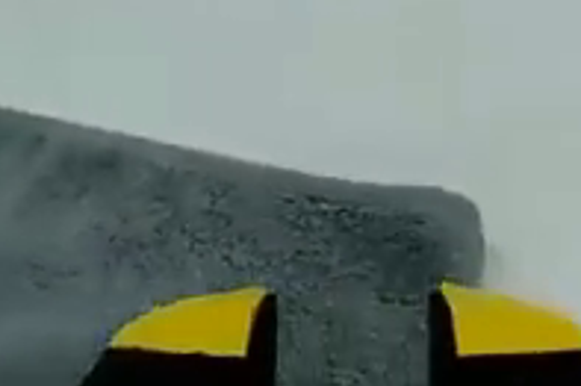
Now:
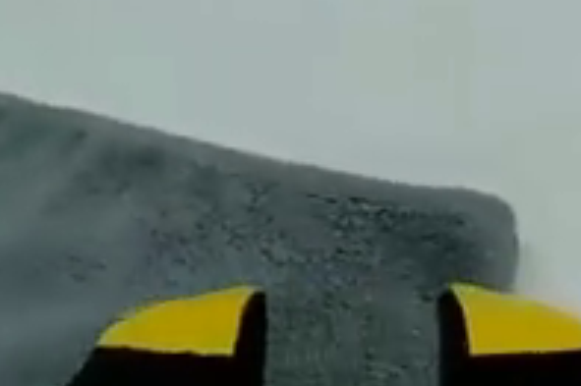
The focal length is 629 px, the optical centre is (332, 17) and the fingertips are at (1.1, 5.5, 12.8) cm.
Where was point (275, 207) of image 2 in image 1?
[235, 210]
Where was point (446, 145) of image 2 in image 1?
[412, 141]
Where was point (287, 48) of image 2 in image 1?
[248, 45]
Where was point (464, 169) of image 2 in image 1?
[427, 166]
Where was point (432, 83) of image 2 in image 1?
[394, 78]
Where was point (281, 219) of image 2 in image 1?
[241, 222]
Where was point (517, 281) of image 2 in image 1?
[486, 282]
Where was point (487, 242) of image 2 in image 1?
[453, 242]
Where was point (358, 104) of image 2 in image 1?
[318, 101]
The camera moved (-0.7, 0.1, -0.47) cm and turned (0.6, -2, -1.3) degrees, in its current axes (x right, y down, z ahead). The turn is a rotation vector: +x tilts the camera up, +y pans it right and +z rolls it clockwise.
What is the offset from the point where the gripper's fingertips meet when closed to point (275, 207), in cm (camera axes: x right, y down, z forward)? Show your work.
Same point in image 1: (235, 210)
Lens distortion: too large to triangulate
Depth by eye ≈ 21.3 cm
Right of the camera ≈ -2.0 cm
Down from the camera ≈ 6.7 cm
From the fingertips = (right, down, depth) − fingertips = (-2.0, 6.7, 21.3) − (1.1, 5.5, 12.8) = (-3.1, 1.2, 8.5) cm
Between the fingers? no
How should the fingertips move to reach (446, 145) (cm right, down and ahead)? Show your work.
Same point in image 1: (412, 141)
Lens distortion: too large to triangulate
Depth by eye ≈ 22.1 cm
Right of the camera ≈ 4.1 cm
Down from the camera ≈ 4.7 cm
From the fingertips = (right, down, depth) − fingertips = (4.1, 4.7, 22.1) − (1.1, 5.5, 12.8) = (3.0, -0.8, 9.3) cm
Between the fingers? no
